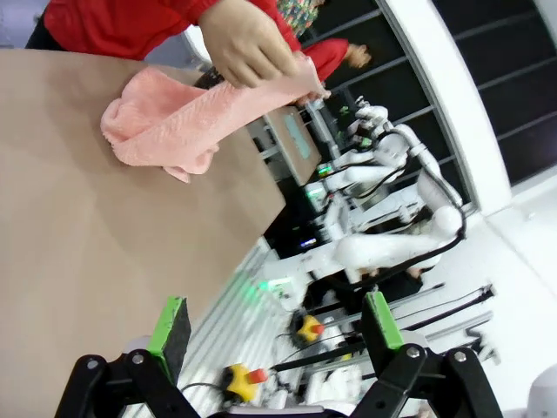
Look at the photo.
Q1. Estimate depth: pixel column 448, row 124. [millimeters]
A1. Roughly 3343 mm.

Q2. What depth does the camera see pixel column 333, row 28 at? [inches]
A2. I'd estimate 136.6 in.

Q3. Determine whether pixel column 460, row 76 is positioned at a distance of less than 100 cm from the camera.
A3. no

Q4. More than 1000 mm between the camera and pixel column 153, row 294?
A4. no

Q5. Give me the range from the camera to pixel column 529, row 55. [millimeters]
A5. Maybe 2705 mm.

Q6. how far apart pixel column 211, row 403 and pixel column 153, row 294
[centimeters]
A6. Somewhere around 36.5 cm.

